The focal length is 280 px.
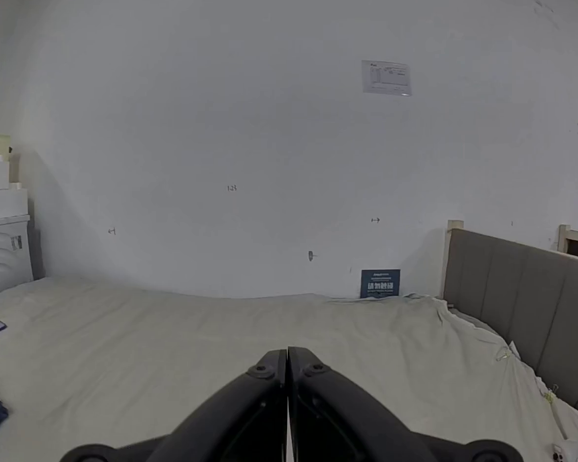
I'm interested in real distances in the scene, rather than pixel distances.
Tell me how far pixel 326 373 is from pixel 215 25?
1472mm

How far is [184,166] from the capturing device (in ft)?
3.832

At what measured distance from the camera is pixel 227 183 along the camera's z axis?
1167mm

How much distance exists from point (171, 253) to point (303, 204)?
640 millimetres

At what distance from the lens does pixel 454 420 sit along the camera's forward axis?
0.390 meters

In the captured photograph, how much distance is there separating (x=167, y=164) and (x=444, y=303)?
1.273 m

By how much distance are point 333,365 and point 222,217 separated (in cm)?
78.4

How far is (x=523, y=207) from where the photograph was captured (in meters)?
1.093

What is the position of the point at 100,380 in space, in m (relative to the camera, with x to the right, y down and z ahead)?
(-0.439, 0.349, 0.494)

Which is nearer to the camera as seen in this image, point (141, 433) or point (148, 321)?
point (141, 433)

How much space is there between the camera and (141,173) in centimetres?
118.2

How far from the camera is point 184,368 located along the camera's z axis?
60.5 centimetres

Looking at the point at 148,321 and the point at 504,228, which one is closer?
the point at 148,321

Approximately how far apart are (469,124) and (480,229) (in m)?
0.500

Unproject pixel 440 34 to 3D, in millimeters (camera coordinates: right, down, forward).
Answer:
(742, -966, 1017)

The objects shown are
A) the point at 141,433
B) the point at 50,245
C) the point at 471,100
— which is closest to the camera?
the point at 141,433

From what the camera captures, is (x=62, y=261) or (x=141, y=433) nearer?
(x=141, y=433)

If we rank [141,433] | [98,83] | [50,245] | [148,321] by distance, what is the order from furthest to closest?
1. [50,245]
2. [98,83]
3. [148,321]
4. [141,433]

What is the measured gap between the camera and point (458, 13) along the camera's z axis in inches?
38.88

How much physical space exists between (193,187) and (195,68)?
561 mm

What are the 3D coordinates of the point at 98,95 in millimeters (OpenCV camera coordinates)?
(-1008, -713, 1143)

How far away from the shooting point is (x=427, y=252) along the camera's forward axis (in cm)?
115.5

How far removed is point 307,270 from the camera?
1.192m
